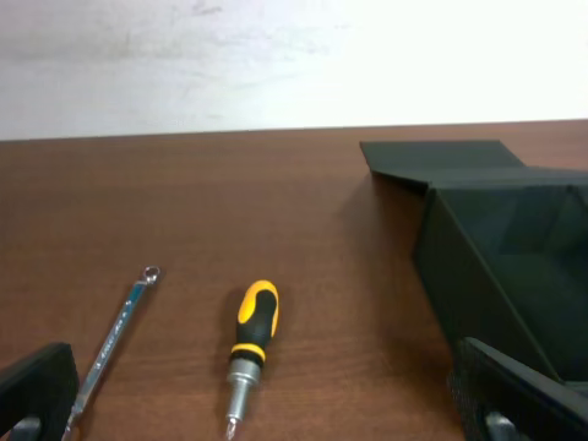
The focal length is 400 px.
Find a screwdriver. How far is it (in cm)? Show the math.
Position in the image: (257, 314)
Opposite edges: (230, 356), (264, 363)
Size in pixels = √((264 - 230)² + (363 - 356)²) = 35 px
True size ≈ 2.4 cm
Distance from the camera = focal length · true size / size in pixels = 400 · 2.4 / 35 = 27.4 cm
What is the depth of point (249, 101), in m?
0.583
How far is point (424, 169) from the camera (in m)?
0.509
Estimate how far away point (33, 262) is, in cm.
38.1
